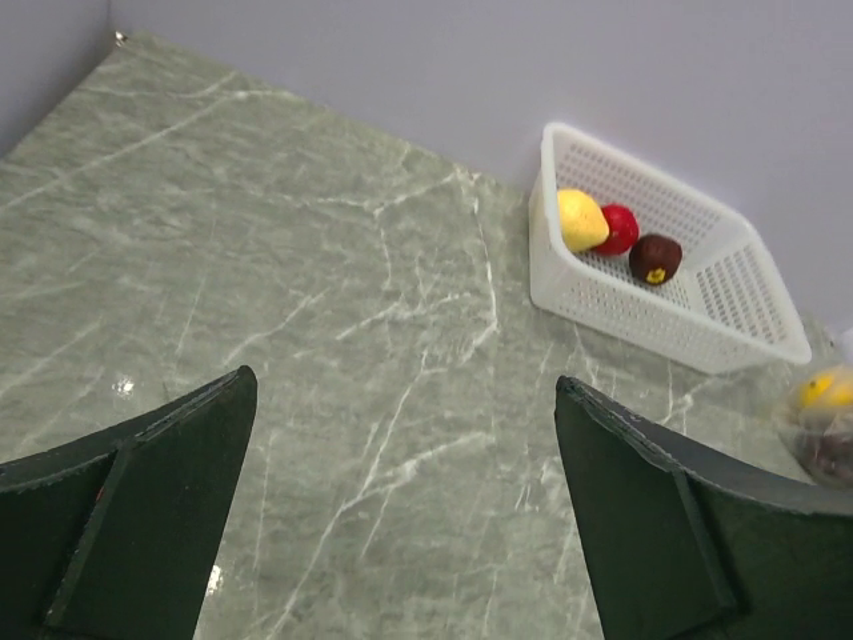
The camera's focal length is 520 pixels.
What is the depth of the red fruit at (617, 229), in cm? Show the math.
Real span ≈ 6.4 cm
Endpoints: (612, 255), (623, 206)
Span in the image = sqrt((623 - 612)^2 + (255 - 206)^2) = 50 px
Distance from the camera = focal length * real span / span in the image = 520 * 6.4 / 50 = 66.6 cm
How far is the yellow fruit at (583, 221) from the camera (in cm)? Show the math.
Real span ≈ 7.1 cm
Endpoints: (580, 190), (586, 249)
Span in the image = sqrt((586 - 580)^2 + (249 - 190)^2) = 59 px
Distance from the camera = focal length * real span / span in the image = 520 * 7.1 / 59 = 62.6 cm
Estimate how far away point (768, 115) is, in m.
0.624
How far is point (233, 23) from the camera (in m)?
0.591
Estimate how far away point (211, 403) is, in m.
0.118
